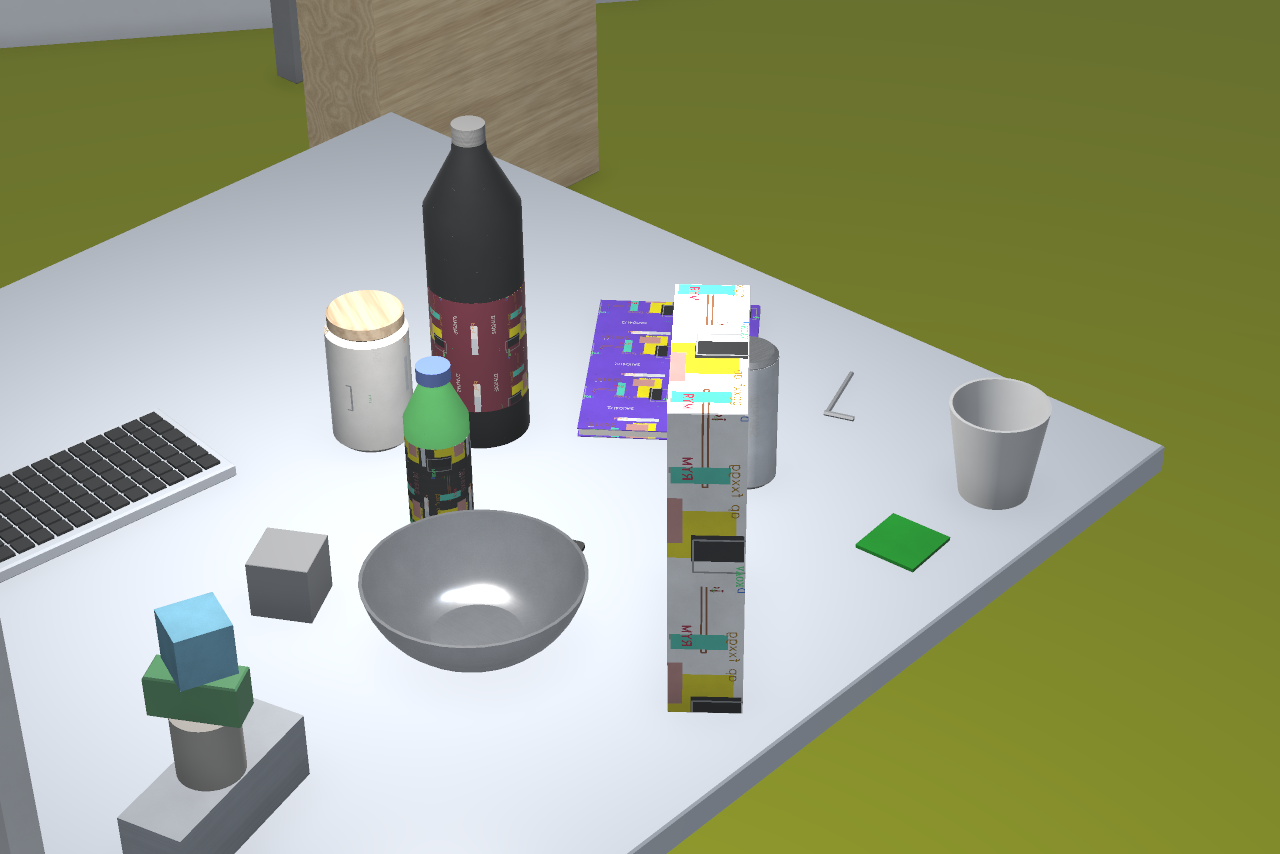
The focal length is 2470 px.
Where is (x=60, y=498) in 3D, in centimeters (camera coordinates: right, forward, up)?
(-51.3, 218.6, -6.3)

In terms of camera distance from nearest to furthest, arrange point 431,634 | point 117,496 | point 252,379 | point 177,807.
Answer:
point 177,807
point 431,634
point 117,496
point 252,379

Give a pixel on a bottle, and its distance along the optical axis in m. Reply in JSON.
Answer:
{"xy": [478, 285], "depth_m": 2.183}

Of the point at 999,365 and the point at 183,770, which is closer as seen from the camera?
the point at 183,770

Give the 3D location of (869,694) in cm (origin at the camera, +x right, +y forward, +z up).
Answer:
(18.8, 201.9, -21.9)

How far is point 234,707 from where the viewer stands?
1761 mm

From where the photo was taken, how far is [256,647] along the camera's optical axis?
6.676ft

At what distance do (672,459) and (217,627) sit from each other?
35.4cm

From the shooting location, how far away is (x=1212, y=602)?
10.677 feet

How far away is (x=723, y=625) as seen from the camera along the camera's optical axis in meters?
1.911

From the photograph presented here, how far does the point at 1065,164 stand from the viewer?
14.100 feet

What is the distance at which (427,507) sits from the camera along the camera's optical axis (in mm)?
2134

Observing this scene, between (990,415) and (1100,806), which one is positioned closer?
(990,415)

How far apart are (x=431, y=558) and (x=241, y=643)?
173mm

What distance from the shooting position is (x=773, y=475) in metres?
2.224

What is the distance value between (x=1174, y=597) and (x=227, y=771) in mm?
1779

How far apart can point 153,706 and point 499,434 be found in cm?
57.7

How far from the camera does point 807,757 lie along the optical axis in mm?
3003

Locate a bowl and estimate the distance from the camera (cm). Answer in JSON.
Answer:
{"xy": [473, 588], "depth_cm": 208.5}
